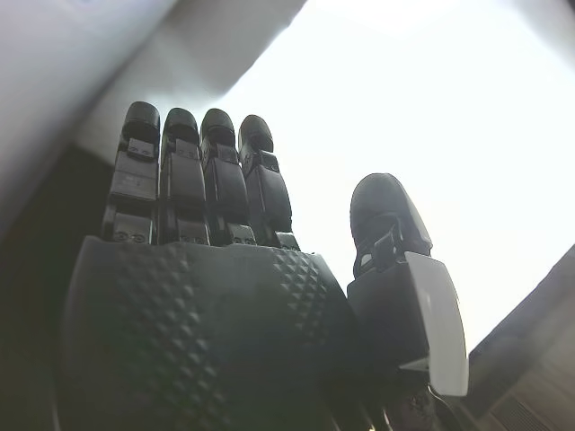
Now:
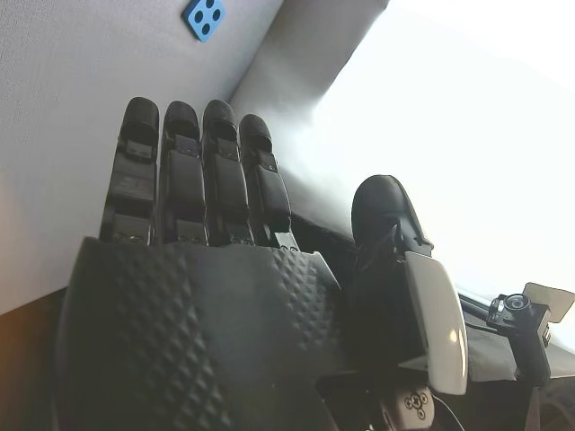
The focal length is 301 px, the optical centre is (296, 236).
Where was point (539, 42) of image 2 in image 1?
[413, 89]
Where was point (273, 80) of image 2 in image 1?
[171, 68]
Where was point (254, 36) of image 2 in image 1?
[153, 15]
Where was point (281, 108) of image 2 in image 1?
[178, 100]
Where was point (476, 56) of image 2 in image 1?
[366, 89]
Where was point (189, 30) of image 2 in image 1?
out of view
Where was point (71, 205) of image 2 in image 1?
out of view
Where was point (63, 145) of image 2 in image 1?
out of view
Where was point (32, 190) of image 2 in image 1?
out of view
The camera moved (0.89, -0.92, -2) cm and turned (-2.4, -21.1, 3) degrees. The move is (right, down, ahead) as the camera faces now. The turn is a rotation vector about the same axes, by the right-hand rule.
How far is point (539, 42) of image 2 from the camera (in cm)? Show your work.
Match in image 1: (413, 89)
Lens distortion: too large to triangulate
Estimated depth ~ 47.4 cm
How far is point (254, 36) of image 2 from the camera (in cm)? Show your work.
Match in image 1: (153, 15)
Lens distortion: too large to triangulate
Estimated depth ~ 52.5 cm
